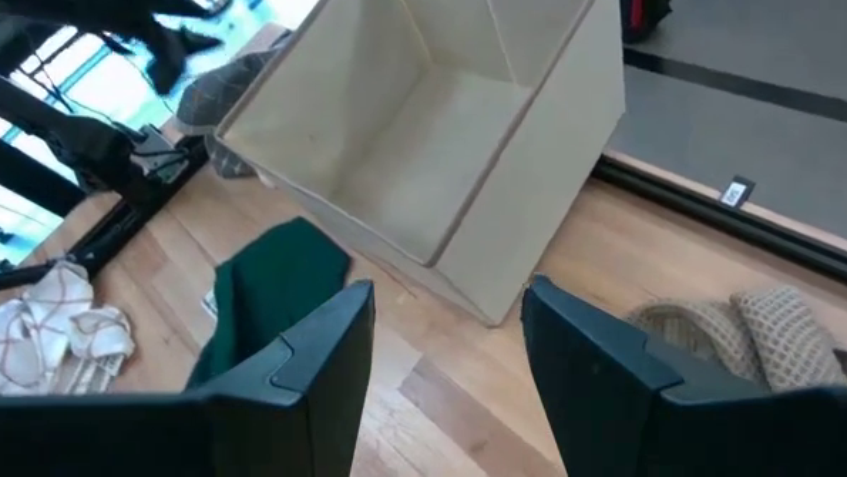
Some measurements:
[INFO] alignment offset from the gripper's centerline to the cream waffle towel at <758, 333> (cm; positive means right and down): (26.2, 15.2)
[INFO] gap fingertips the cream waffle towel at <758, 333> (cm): 36.8
